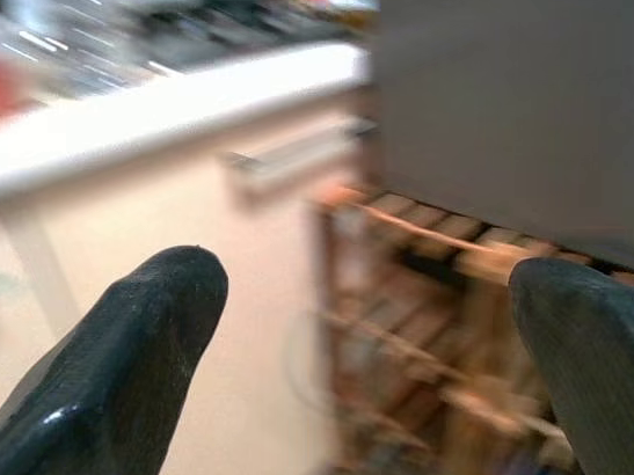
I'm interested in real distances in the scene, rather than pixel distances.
> Any idea how far pixel (306, 321) is from pixel (191, 146)?
Somewhere around 36.0 centimeters.
> Which is nearer to us in this shot, pixel (335, 314) or pixel (79, 272)?
It's pixel (79, 272).
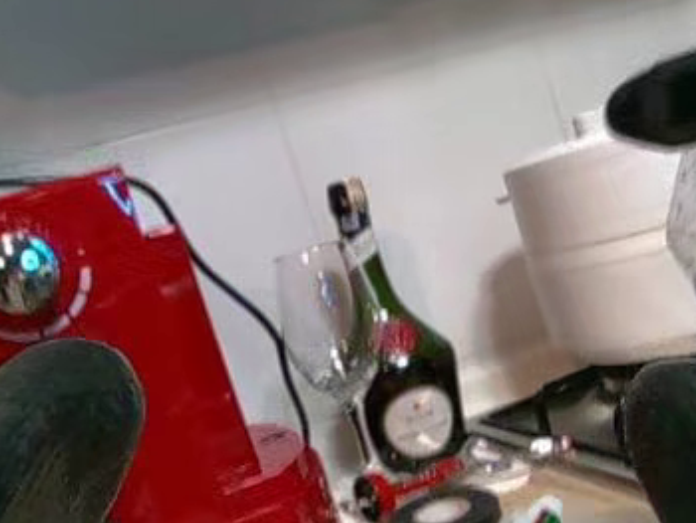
> Any idea how far pixel (197, 480) is from pixel (205, 335)?
Somewhere around 9.4 centimeters.
> Which is nearer to us in this shot, pixel (593, 160) or pixel (691, 466)?
It's pixel (691, 466).
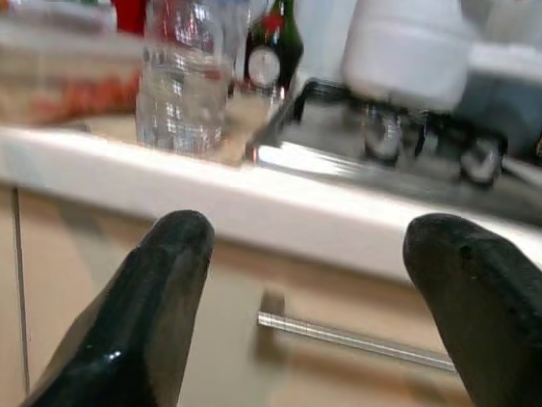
> Any idea how far pixel (233, 393) is from pixel (210, 126)?
Somewhere around 21.0 centimeters.
